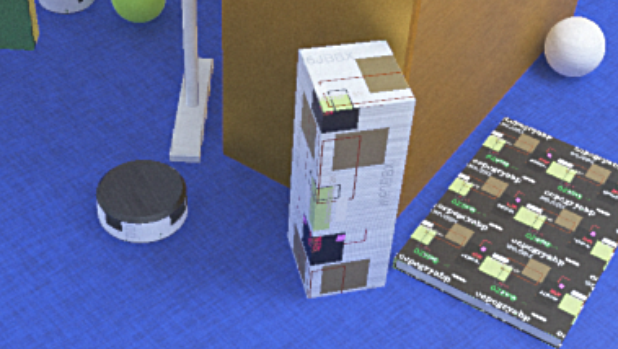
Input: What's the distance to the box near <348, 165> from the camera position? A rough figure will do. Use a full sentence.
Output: The camera sees the box near <348, 165> at a depth of 828 mm.
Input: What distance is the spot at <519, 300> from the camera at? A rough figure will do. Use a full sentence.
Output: From the viewpoint of this photo, the spot at <519, 300> is 928 mm away.
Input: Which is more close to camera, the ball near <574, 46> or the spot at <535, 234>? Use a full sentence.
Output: When the ball near <574, 46> and the spot at <535, 234> are compared by distance to the camera, the closer is the spot at <535, 234>.
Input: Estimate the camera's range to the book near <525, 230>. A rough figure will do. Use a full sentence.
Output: The book near <525, 230> appears at a camera distance of 992 mm.
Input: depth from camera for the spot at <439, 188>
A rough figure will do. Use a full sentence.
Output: The estimated depth of the spot at <439, 188> from the camera is 1048 mm.
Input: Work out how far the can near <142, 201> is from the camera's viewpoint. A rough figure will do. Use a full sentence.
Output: Relative to the camera, the can near <142, 201> sits at a depth of 964 mm.
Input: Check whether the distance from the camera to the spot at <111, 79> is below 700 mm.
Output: no
